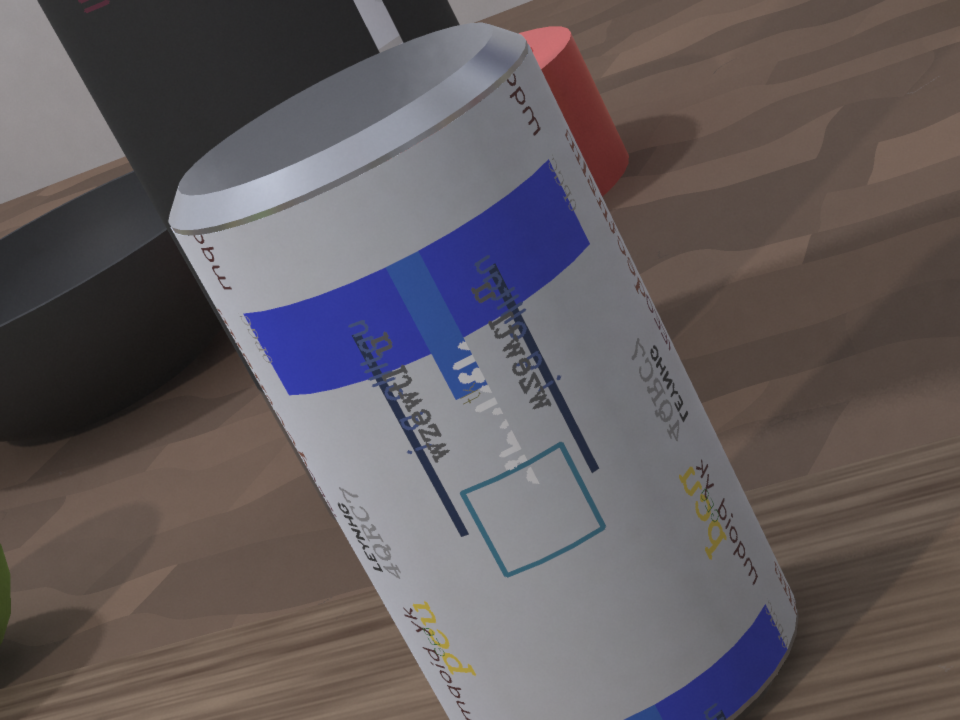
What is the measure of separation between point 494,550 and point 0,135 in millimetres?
966

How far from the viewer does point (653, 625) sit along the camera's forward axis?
1.035 ft

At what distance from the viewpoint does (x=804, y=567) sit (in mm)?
366

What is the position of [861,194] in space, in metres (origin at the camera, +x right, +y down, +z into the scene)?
(0.106, -0.046, 0.532)

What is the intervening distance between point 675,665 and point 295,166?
10.4 cm

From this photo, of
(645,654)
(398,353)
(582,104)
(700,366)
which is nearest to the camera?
(398,353)

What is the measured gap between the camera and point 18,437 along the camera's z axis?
0.671 metres

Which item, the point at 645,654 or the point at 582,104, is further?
the point at 582,104

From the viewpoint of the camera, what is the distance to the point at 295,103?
1.099 feet

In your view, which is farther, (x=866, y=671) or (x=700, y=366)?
(x=700, y=366)

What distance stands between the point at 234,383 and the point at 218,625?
0.185m

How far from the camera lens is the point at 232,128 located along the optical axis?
1.429ft

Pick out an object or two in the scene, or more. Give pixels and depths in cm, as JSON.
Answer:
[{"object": "can", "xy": [488, 390], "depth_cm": 29.9}]

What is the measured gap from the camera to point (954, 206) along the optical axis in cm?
49.3

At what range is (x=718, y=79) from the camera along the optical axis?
0.706m

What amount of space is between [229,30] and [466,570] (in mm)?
167

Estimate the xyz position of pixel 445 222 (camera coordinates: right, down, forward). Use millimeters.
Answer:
(-5, -21, 291)

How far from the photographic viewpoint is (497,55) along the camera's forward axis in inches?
11.87
